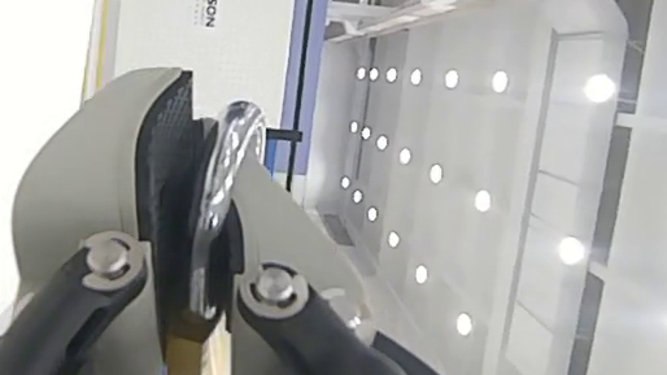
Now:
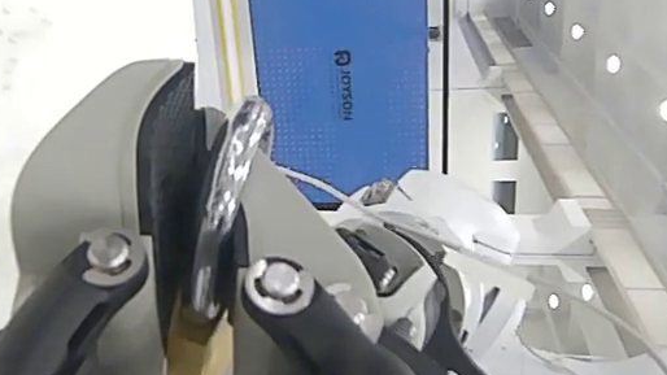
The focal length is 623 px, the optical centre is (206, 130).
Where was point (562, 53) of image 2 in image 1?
[379, 257]
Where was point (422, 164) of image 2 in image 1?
hidden
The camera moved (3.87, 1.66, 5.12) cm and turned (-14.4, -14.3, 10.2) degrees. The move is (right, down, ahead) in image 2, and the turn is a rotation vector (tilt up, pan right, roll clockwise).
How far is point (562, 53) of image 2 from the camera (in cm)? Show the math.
Match in image 1: (379, 257)
Lens distortion: small
Corrected for the turn = (379, 257) rotated by (14.4, 14.3, -10.2) degrees = (567, 53)
Shift in x = 567 - 562 = 5 px, too small to triangulate
Depth by eye ≈ 759.8 cm
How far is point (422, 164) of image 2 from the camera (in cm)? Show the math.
Match in image 1: hidden, so can't triangulate
Depth by eye ≈ 333.0 cm
